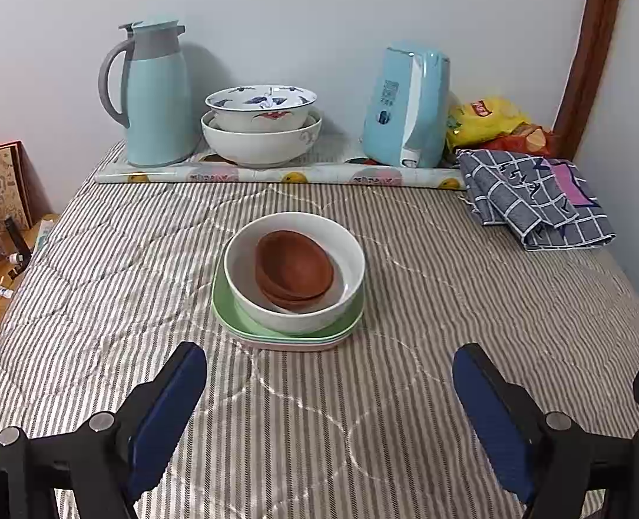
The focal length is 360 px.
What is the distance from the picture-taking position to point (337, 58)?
1.932 feet

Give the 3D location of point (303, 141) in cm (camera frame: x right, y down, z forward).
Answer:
(-2.5, -17.3, 51.4)

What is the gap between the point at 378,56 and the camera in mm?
589

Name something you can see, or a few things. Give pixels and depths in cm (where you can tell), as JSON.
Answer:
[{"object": "checked cloth", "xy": [536, 201]}, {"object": "rolled mat", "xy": [277, 178], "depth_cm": 52.3}, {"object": "patterned bowl", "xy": [261, 106]}, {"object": "larger white bowl", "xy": [261, 145], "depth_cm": 48.9}, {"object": "green plate", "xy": [224, 307], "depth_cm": 32.0}, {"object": "light blue thermos jug", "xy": [155, 95], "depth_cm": 47.5}]

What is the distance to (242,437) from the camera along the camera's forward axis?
0.863 feet

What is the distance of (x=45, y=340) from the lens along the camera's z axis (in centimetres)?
29.6

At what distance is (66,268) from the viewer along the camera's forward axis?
0.374m

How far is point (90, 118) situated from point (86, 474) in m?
0.769

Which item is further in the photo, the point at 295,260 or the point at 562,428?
the point at 295,260

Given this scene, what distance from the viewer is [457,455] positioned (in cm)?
25.7

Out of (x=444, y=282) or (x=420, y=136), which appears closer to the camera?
(x=444, y=282)

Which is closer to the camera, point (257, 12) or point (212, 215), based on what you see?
point (212, 215)

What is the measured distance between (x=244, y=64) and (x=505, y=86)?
534 mm

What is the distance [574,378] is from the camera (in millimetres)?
309

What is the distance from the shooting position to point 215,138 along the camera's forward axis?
0.494m

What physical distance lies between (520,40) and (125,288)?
0.817 metres

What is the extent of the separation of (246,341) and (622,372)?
437 mm

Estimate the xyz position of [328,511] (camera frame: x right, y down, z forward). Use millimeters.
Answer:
(6, 189, 224)
